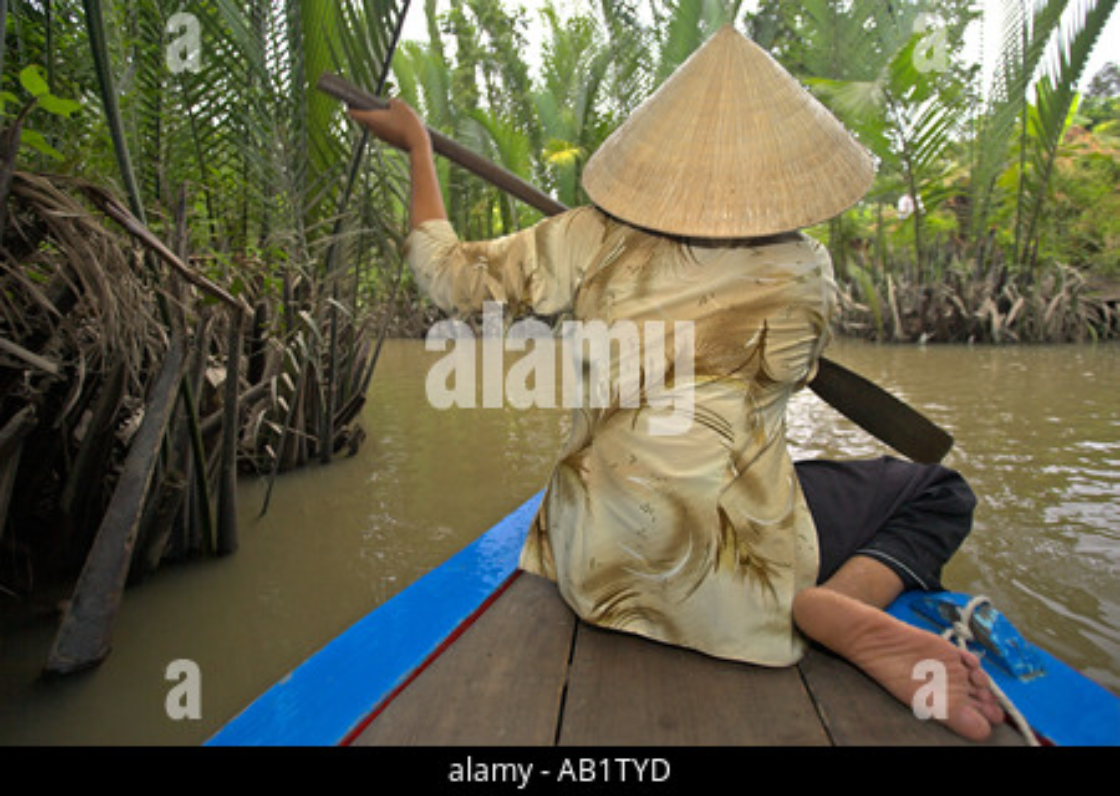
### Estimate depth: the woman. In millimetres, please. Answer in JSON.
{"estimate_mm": 1044}

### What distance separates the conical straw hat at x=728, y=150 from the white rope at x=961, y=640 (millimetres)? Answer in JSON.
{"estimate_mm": 708}

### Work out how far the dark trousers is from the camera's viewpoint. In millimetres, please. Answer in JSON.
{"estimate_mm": 1210}

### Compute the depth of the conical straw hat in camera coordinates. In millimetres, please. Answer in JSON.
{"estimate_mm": 1046}

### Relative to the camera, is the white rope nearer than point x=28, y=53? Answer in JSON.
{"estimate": true}

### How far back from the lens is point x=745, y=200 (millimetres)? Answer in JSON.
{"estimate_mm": 1016}

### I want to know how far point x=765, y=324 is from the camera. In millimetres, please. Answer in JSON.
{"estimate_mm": 1042}

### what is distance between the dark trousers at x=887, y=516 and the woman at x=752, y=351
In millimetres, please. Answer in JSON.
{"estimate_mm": 370}

